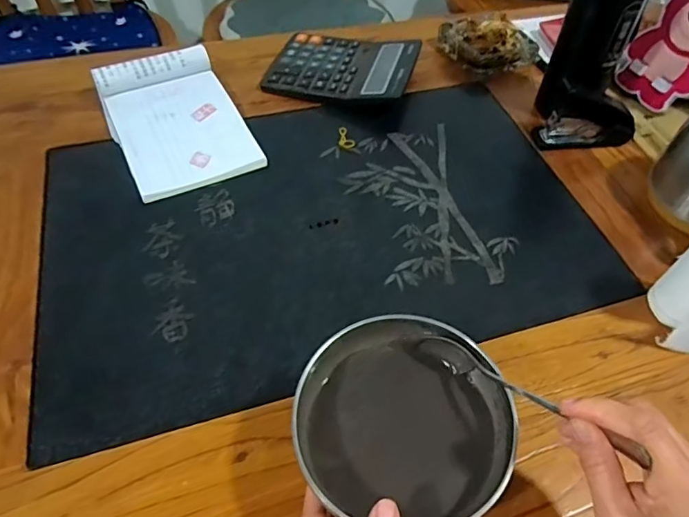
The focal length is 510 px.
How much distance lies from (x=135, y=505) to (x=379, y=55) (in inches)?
25.42

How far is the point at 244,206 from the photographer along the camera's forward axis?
609mm

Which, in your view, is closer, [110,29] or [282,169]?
[282,169]

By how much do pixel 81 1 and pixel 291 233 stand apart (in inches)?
43.01

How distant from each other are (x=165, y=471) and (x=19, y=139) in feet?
1.63

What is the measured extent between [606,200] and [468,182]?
0.17m

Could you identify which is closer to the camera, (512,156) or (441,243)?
(441,243)

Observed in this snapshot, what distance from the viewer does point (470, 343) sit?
391 mm

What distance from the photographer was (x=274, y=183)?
632 mm

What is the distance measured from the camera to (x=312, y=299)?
52.2 cm

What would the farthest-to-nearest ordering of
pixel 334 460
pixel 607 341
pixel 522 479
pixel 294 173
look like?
pixel 294 173
pixel 607 341
pixel 522 479
pixel 334 460

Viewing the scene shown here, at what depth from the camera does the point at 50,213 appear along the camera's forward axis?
1.927 feet

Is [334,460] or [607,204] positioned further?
[607,204]

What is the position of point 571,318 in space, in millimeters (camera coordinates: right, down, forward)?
(228, 61, 503)

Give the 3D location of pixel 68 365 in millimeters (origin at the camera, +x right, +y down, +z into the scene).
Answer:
(-248, 96, 474)

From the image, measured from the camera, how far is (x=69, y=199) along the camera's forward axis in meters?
0.60

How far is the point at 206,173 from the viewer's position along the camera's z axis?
2.072 ft

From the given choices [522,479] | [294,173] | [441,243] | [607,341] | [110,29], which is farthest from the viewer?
[110,29]

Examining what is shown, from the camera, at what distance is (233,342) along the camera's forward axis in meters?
0.50

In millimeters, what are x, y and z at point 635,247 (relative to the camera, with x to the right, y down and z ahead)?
(332, -13, 568)

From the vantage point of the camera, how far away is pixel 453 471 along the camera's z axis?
371mm

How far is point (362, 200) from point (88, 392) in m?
0.35
